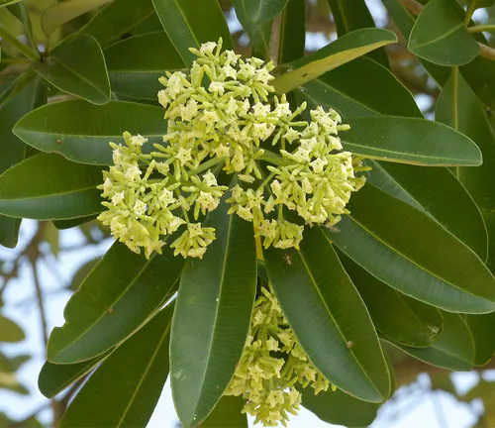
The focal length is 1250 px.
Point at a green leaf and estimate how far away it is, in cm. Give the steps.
Pixel: (212, 317)
Endpoints: (188, 426), (224, 196)
Span in the image = sqrt((224 - 188)**2 + (426 - 196)**2) = 233 px
Real span ~ 11.0 cm
Depth = focal length * real span / span in the image = 1250 * 11.0 / 233 = 59.0 cm
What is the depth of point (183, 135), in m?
0.569
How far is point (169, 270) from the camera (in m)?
0.629
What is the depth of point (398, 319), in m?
0.655
